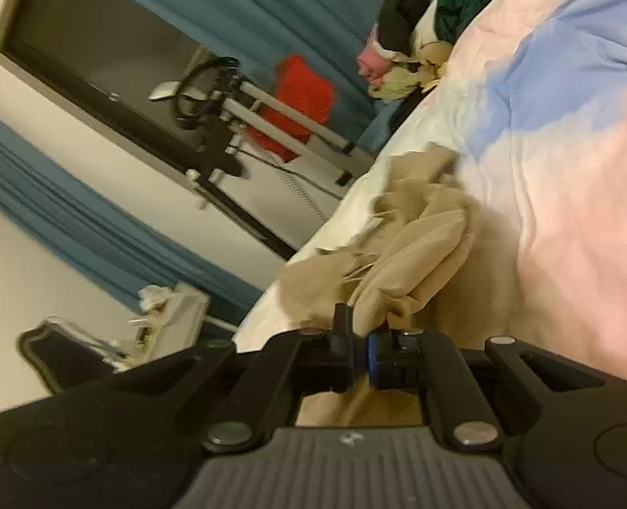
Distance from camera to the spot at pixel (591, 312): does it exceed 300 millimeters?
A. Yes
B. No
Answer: B. No
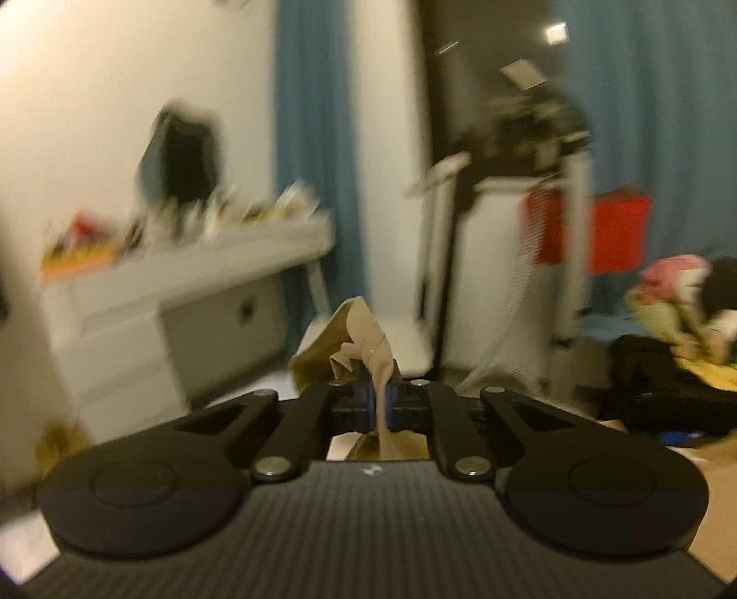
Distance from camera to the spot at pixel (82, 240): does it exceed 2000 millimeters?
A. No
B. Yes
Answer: A. No
